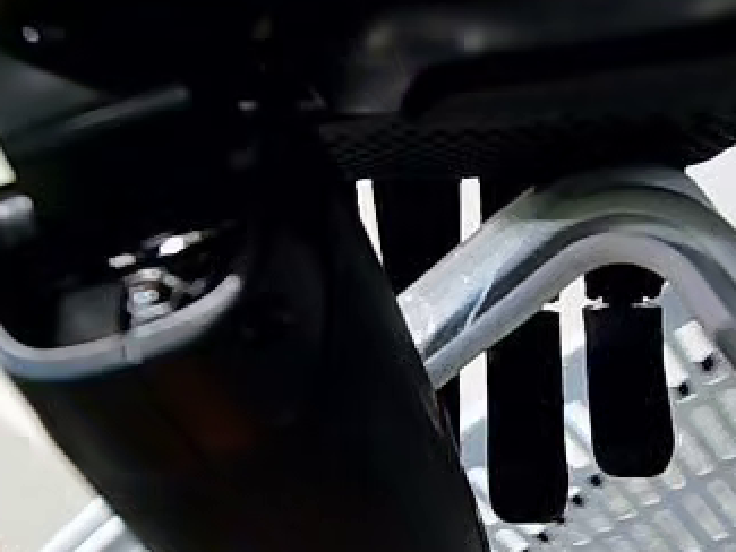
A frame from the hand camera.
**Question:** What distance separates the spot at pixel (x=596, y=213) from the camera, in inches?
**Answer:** Roughly 3.9in.

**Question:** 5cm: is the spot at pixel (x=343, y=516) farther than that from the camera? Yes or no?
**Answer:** Yes.

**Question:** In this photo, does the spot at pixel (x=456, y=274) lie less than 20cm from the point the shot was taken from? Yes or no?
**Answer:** Yes.

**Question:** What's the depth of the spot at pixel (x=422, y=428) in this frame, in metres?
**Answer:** Roughly 0.068m.

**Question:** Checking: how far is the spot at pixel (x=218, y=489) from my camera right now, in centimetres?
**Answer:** Roughly 6.0cm.

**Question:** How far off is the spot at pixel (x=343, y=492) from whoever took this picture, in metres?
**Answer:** Roughly 0.063m.

